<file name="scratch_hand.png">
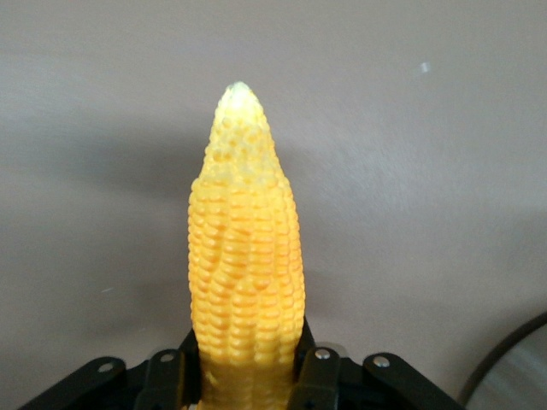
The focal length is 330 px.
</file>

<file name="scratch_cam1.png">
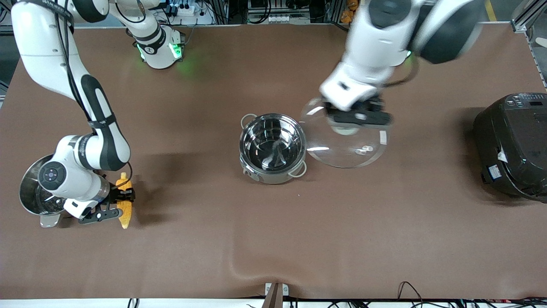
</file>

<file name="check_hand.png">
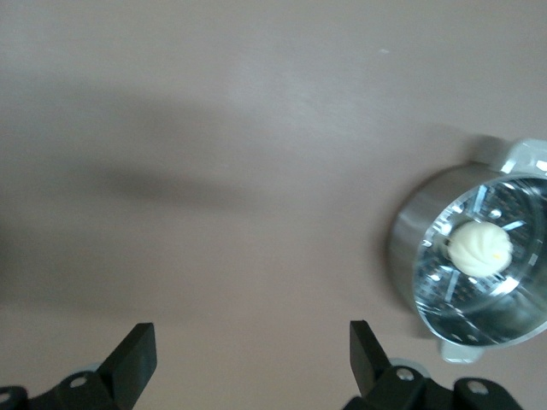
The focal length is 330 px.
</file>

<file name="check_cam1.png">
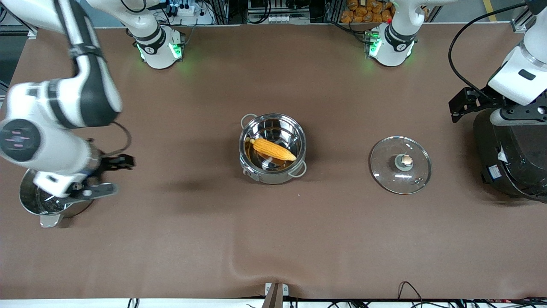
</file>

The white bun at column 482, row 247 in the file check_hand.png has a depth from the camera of 44.0 cm.
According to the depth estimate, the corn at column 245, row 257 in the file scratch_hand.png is 11.5 cm from the camera.
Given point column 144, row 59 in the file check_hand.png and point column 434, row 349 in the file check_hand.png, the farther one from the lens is point column 434, row 349 in the file check_hand.png.
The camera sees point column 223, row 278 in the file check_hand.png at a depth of 45.7 cm.
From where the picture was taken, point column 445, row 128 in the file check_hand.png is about 42.8 cm away.
